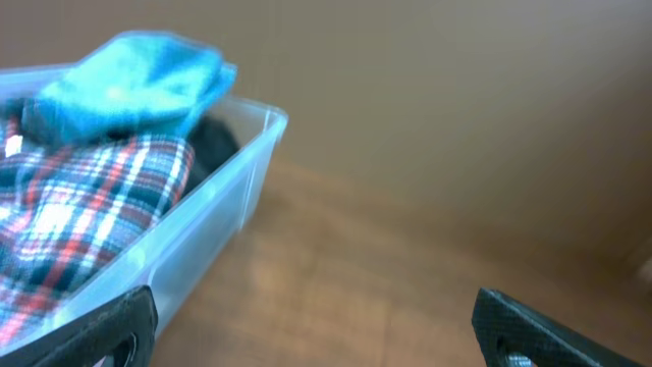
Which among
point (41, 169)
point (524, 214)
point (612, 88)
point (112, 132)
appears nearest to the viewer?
point (41, 169)

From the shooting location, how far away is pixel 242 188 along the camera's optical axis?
35.2cm

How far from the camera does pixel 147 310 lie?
90 millimetres

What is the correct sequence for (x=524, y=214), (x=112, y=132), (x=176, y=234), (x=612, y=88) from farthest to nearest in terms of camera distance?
(x=524, y=214), (x=612, y=88), (x=112, y=132), (x=176, y=234)

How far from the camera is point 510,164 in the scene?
559 millimetres

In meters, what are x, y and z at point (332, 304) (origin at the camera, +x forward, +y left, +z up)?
(0.345, -0.010, -0.128)

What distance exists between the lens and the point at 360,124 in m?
0.577

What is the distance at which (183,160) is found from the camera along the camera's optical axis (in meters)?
0.284

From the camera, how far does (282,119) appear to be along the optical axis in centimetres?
42.1

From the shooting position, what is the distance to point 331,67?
54.7cm

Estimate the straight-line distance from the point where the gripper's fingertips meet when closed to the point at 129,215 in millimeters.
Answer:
186

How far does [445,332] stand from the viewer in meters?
0.347

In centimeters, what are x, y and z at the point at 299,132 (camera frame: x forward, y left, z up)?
(60.3, 4.4, 9.1)

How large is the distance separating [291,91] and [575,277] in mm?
550

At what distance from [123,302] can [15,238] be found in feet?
0.525

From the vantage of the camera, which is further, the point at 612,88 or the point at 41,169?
the point at 612,88

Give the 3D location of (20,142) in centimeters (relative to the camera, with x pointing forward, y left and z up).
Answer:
(24.6, 22.7, 3.0)

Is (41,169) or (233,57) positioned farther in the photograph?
(233,57)

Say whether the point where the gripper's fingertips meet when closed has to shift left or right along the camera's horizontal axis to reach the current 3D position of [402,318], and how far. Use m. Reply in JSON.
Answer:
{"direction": "right", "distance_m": 0.085}

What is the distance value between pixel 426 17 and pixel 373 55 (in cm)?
9.3

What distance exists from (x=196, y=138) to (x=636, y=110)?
627mm

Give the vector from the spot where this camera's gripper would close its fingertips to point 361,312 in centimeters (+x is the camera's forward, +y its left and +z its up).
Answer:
(25.0, -4.0, -10.1)

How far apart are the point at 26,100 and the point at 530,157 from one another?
2.204ft

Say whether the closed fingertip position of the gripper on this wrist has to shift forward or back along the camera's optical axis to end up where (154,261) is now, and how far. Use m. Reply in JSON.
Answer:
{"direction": "forward", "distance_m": 0.084}

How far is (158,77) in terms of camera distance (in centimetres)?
39.3

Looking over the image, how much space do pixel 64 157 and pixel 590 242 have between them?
768 millimetres

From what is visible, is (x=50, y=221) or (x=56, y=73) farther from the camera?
(x=56, y=73)
